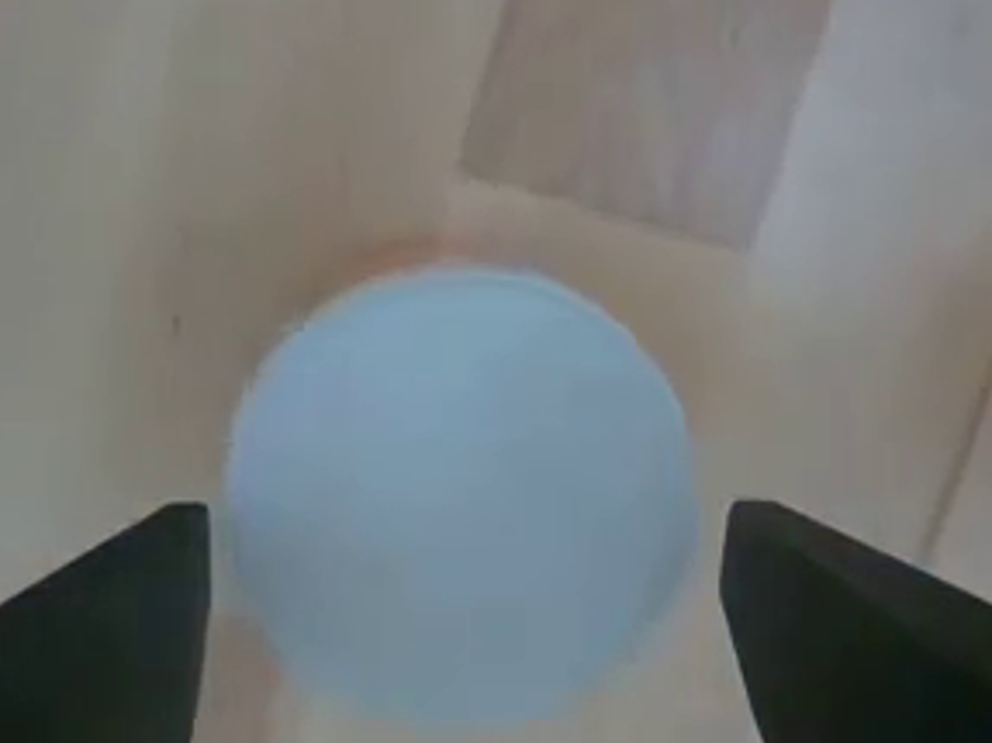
Tell me if the white cap is wider than 9 centimetres. no
How far is the white cap from me, looking through this camera in centimeters? No need to be exact. Say it as you would aloud. eleven centimetres
